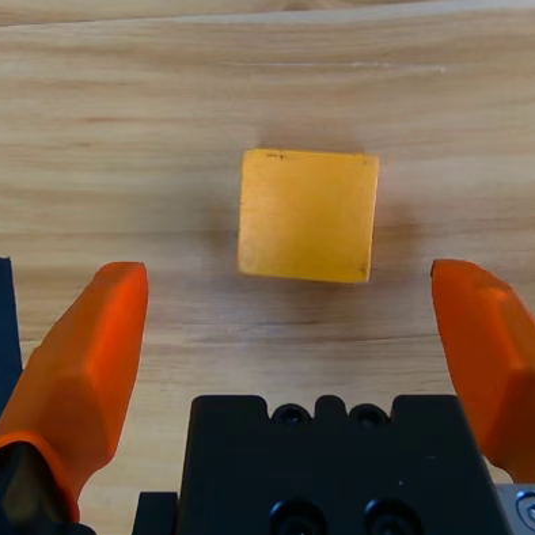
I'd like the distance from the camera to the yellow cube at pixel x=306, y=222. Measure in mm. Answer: 160 mm.
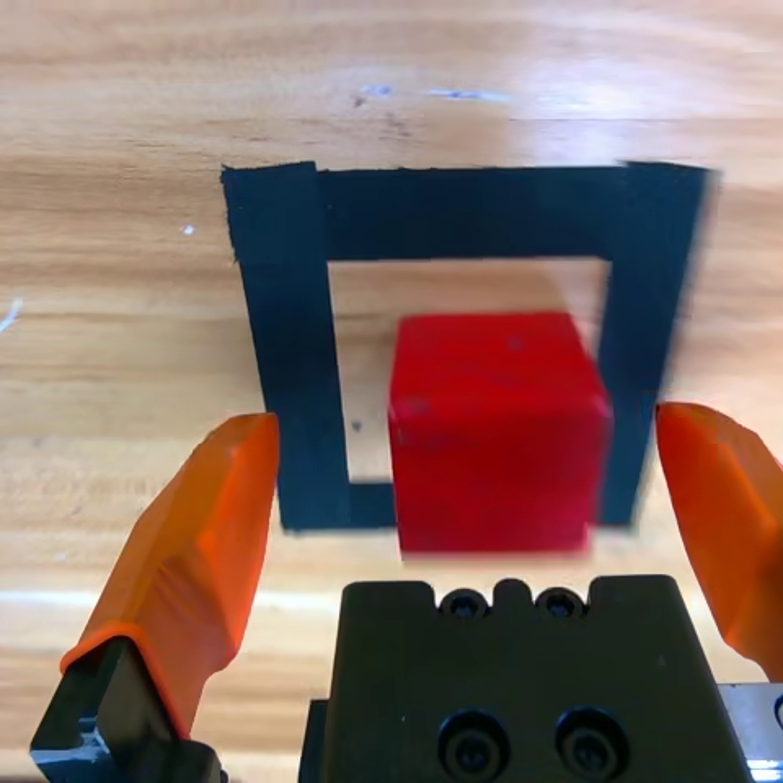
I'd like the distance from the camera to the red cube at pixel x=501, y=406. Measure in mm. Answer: 112 mm.
